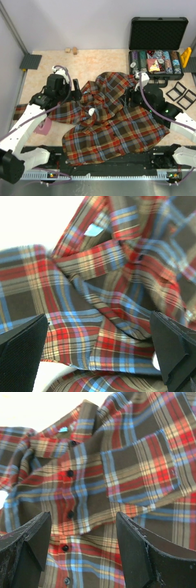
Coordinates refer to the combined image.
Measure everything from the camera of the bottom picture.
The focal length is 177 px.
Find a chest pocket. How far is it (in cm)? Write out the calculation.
Position in the image: (142, 469)
Edges: (106, 486), (174, 460)
Apparent size = √((174 − 106)² + (486 − 460)²) = 73 px
True size ≈ 12.0 cm
Depth = focal length × true size / apparent size = 177 × 12.0 / 73 = 29.1 cm
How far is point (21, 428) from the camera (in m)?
0.464
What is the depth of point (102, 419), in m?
0.372
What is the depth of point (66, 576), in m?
0.329
